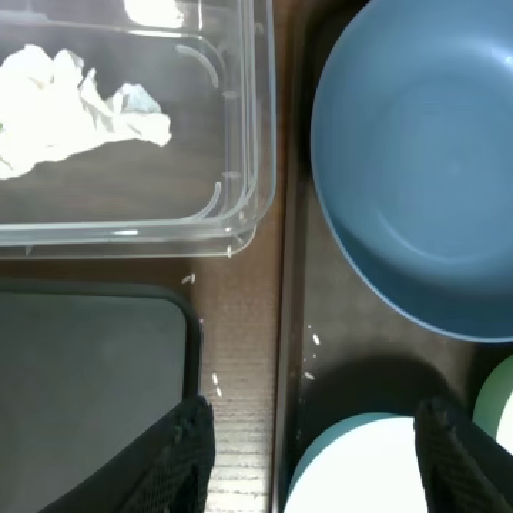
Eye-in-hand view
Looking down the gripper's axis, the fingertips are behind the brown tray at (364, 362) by 153 mm.
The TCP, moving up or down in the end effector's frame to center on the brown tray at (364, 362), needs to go 108 mm down.
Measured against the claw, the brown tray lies right.
